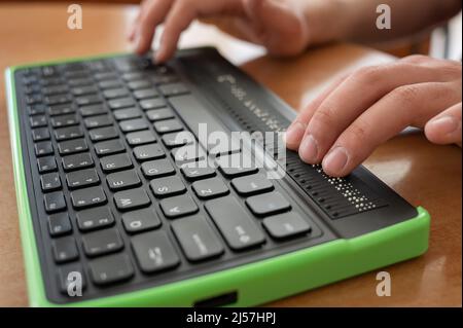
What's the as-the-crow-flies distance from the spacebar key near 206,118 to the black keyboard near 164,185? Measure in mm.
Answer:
74
